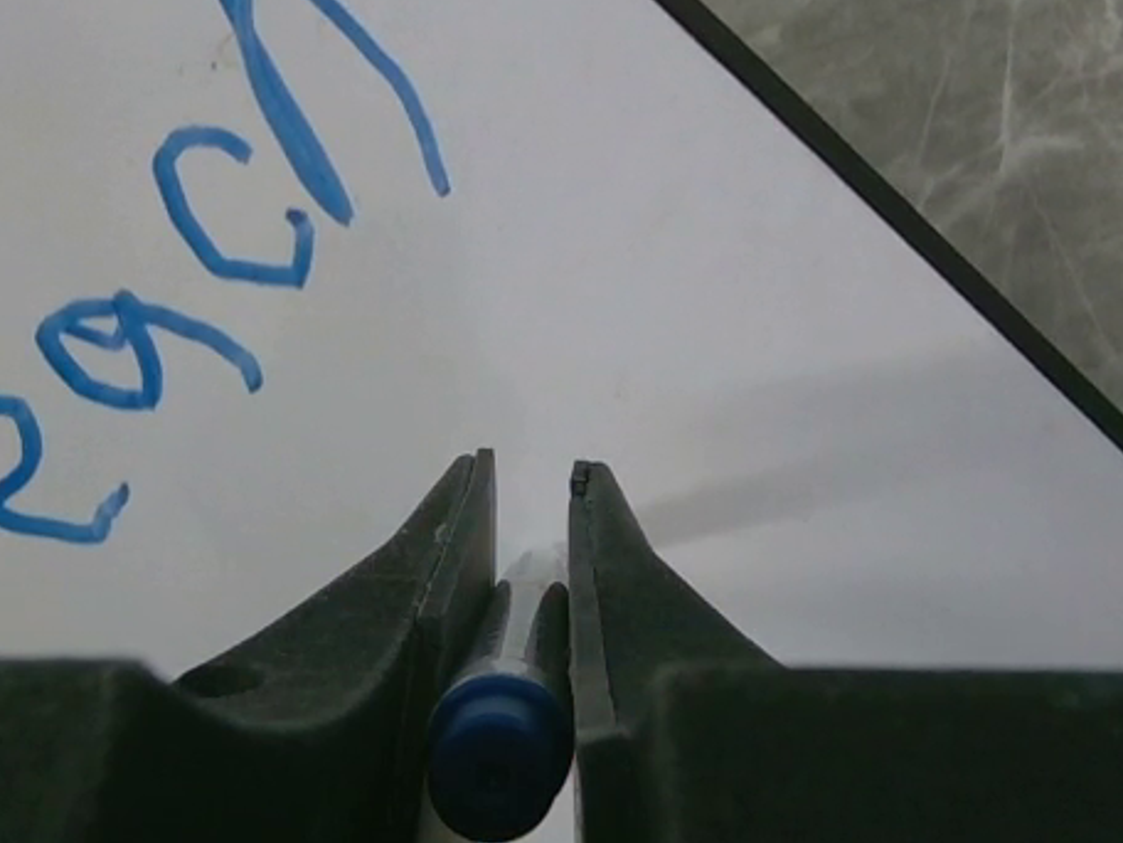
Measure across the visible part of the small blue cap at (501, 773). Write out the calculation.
Physical size ≈ 1.2 cm
Edge pixels: (501, 674), (501, 841)
Size in the image = 841 − 674 = 167 px
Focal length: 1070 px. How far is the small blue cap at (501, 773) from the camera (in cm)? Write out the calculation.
Depth = focal length × physical size / size in the image = 1070 × 1.2 / 167 = 7.7 cm
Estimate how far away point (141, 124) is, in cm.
18.0
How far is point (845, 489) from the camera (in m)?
0.206
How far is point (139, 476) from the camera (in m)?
0.183
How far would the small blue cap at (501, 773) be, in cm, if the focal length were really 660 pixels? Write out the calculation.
Depth = focal length × physical size / size in the image = 660 × 1.2 / 167 = 4.7 cm
